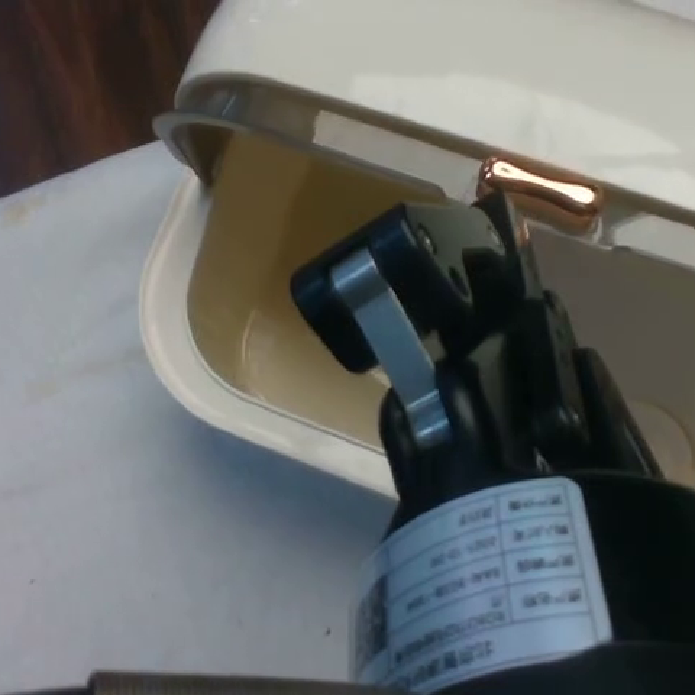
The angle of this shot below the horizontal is 76°.
